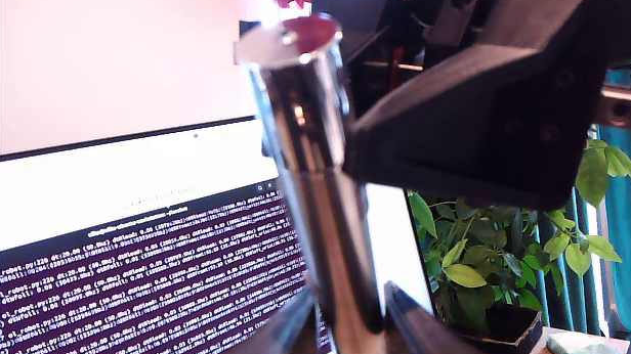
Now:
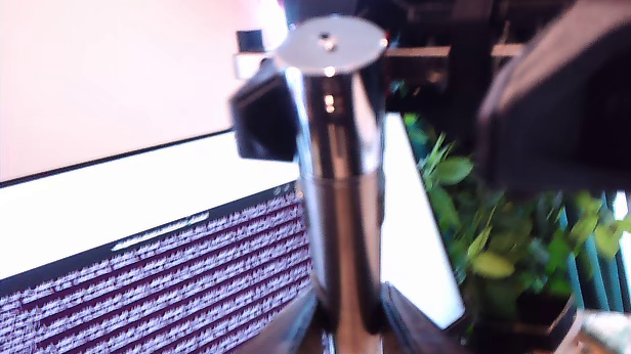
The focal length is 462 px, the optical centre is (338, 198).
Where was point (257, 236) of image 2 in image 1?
[236, 233]
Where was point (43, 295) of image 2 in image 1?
[9, 279]
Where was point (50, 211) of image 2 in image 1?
[25, 191]
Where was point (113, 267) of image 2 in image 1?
[86, 254]
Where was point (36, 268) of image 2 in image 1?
[4, 251]
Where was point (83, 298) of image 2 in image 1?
[52, 284]
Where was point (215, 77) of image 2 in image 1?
[205, 68]
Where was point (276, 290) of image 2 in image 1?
[253, 286]
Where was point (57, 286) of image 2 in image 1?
[25, 271]
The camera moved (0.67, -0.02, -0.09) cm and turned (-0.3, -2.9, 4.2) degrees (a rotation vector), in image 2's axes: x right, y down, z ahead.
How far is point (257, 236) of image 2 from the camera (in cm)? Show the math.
In image 1: (236, 233)
Lens distortion: small
With the camera's turn undone = (236, 233) rotated by (0.3, 2.9, -4.2) degrees = (263, 237)
Parallax in x = 263 - 257 = 6 px, too small to triangulate
Depth by eye ≈ 46.2 cm
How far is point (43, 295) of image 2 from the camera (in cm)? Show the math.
In image 1: (9, 279)
Lens distortion: small
With the camera's turn undone = (9, 279) rotated by (0.3, 2.9, -4.2) degrees = (50, 296)
Parallax in x = 50 - 43 = 7 px, too small to triangulate
Depth by eye ≈ 35.8 cm
